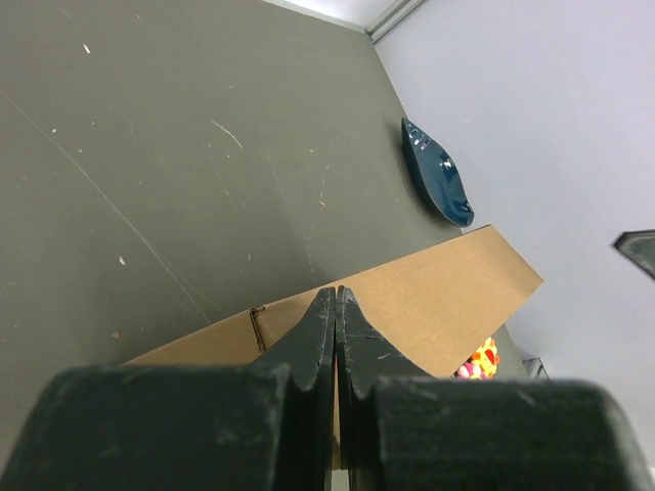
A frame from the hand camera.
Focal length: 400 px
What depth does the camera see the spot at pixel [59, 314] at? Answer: The spot at pixel [59, 314] sits about 25.2 centimetres away.
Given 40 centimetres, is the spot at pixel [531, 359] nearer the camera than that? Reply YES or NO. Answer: NO
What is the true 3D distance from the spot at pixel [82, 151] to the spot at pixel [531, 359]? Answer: It comes to 79.4 centimetres.
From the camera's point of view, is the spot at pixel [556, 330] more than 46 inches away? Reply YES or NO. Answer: NO
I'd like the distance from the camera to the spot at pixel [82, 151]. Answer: Around 29.8 centimetres.
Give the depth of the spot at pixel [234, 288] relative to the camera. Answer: Estimated at 35.1 centimetres.
